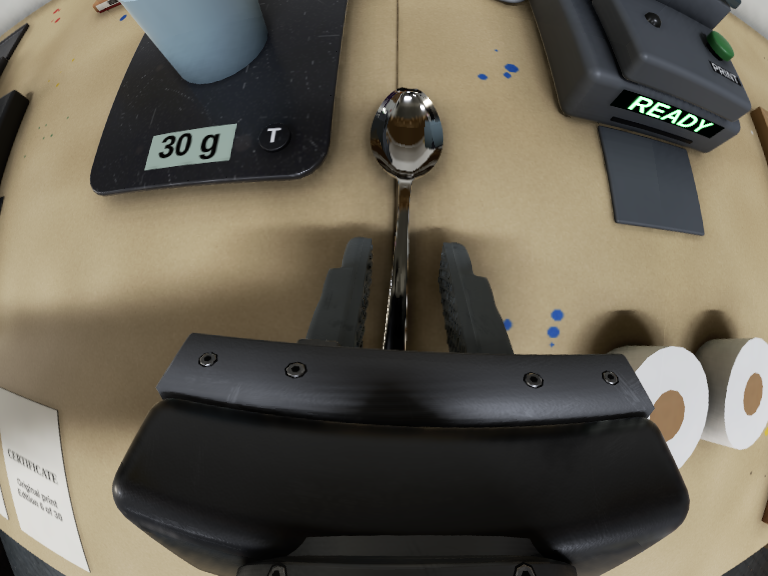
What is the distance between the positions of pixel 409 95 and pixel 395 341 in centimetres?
13.8

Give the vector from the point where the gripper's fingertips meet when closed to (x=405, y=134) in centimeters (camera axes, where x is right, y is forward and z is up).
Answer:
(0.2, 2.8, 7.4)

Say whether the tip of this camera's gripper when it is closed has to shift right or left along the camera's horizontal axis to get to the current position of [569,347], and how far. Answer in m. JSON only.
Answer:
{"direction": "right", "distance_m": 0.092}

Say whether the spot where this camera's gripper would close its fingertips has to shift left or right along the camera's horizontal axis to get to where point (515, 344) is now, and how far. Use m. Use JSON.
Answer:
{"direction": "right", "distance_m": 0.059}

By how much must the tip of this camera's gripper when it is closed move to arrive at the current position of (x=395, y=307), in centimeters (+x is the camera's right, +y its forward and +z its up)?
(-0.5, 0.9, -2.3)

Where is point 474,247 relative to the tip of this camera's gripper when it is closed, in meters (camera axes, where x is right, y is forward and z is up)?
(0.038, 0.022, 0.008)

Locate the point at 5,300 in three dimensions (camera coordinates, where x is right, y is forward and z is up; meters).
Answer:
(-0.323, 0.182, -0.011)

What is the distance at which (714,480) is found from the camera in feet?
0.53

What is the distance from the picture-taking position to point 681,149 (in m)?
0.19

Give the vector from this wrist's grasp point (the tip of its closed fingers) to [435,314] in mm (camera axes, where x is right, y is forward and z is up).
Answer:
(16, 17, -27)

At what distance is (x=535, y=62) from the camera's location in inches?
7.96

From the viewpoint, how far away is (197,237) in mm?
187

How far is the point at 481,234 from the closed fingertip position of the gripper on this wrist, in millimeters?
50

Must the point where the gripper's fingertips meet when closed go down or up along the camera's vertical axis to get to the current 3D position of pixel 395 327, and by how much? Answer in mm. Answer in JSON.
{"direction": "down", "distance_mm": 32}

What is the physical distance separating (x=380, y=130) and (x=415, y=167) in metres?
0.03

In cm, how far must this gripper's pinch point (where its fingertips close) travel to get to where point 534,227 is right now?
8.0

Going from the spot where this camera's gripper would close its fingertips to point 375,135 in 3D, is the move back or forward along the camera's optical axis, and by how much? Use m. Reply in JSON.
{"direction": "forward", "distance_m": 0.020}

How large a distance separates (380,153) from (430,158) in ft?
0.09

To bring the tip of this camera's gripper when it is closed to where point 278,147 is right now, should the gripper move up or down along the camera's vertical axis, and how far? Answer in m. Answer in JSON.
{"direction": "up", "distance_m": 0.060}

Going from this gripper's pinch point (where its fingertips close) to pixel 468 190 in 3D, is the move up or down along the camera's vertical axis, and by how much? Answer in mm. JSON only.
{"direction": "up", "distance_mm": 40}
